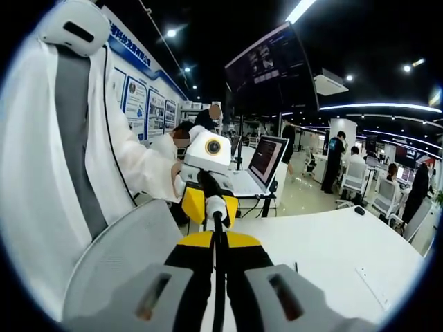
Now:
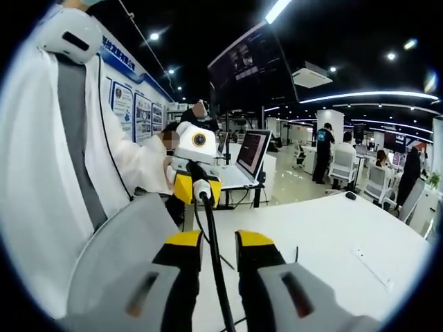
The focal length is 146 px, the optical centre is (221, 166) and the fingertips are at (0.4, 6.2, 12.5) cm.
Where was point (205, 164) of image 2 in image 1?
[218, 174]
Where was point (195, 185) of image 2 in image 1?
[208, 202]
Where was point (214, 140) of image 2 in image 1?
[229, 148]
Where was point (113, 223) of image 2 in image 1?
[114, 230]
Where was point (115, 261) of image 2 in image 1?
[115, 270]
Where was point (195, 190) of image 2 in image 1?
[208, 208]
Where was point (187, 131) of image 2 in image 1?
[200, 136]
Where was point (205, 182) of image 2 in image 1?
[219, 199]
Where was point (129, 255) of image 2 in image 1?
[131, 264]
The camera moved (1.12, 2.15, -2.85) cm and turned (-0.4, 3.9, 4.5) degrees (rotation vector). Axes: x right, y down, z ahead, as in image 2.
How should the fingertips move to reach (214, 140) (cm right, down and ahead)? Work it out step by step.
In image 1: (229, 148)
Lens distortion: small
With the camera's turn undone = (229, 148) rotated by (0.4, -3.9, -4.5) degrees = (218, 147)
Shift in y = 147 - 140 = 7 px, too small to triangulate
Estimated depth ~ 25.9 cm
Right of the camera ~ -1.4 cm
Down from the camera ~ -4.6 cm
From the fingertips = (right, down, depth) - fingertips = (-1.4, -4.6, 25.9) - (0.4, 6.2, 12.5) = (-1.8, -10.8, 13.4) cm
Would the fingertips close on that exact spot? no
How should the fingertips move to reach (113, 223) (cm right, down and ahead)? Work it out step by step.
In image 1: (114, 230)
Lens distortion: too large to triangulate
Estimated depth ~ 20.4 cm
Right of the camera ~ -20.6 cm
Down from the camera ~ 10.9 cm
From the fingertips = (right, down, depth) - fingertips = (-20.6, 10.9, 20.4) - (0.4, 6.2, 12.5) = (-21.0, 4.7, 7.9) cm
Would the fingertips close on that exact spot? no
